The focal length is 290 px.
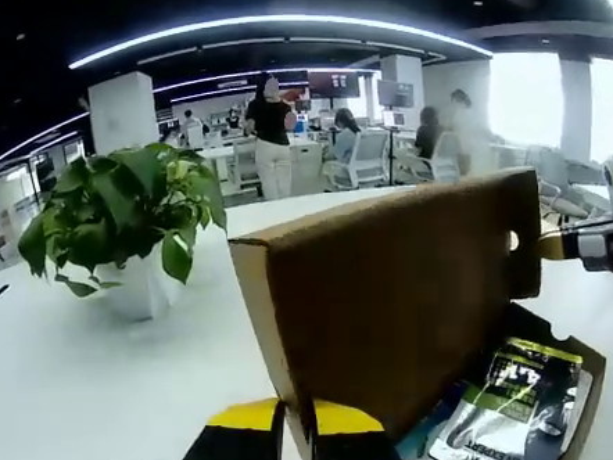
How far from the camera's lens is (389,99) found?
126.85 inches

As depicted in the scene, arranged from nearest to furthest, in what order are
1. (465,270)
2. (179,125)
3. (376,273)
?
(376,273), (465,270), (179,125)

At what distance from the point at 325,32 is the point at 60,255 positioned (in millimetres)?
4992

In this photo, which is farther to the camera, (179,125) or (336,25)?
(179,125)

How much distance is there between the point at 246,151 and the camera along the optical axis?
2.819 metres

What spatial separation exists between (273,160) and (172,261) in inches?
95.45

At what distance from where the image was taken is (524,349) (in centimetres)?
22.9

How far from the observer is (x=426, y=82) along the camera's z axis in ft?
16.474

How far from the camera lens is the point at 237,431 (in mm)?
73

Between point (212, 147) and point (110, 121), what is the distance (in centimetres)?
204.9

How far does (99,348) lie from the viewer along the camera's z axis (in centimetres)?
36.3

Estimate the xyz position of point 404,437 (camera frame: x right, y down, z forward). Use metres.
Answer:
(0.085, 0.171, 0.190)

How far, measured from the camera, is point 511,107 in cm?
351.9

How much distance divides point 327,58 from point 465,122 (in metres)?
3.766

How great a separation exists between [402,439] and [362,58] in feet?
21.389

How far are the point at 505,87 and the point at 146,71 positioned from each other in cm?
625.8

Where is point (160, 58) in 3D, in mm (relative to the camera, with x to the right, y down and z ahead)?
(-2466, -3075, 3989)

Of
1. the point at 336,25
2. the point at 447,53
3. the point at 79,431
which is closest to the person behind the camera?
the point at 79,431

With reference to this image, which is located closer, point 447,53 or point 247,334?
point 247,334

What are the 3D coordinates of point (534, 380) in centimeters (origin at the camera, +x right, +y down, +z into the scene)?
(23.2, 13.9, 19.5)

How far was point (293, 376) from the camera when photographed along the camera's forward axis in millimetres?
99

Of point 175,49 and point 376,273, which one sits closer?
point 376,273

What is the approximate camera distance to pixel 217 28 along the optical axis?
11.232 ft
